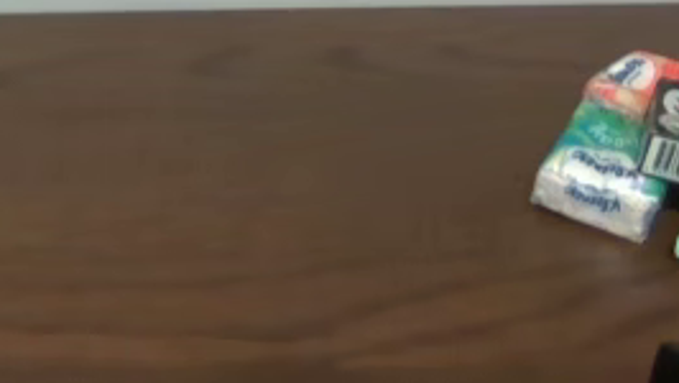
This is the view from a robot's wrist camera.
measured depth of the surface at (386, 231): 15.8 inches
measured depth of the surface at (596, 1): 25.1 inches
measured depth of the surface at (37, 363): 12.3 inches
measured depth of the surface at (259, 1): 23.5 inches
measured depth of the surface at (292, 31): 22.7 inches
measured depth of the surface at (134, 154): 17.2 inches
